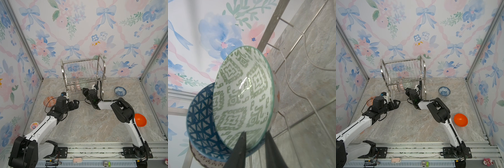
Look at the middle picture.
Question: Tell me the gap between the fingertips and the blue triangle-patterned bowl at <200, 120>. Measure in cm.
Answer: 8.7 centimeters

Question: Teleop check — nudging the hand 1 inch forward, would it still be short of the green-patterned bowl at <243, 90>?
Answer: Yes

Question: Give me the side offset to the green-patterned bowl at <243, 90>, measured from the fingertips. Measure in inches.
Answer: Left: 0.7 inches

